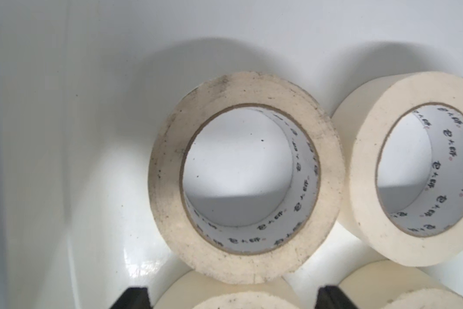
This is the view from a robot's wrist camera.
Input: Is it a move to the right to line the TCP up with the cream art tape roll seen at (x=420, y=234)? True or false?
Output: true
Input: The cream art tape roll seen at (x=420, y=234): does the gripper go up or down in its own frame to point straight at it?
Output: down
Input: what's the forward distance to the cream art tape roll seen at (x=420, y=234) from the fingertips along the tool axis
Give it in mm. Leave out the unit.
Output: 79
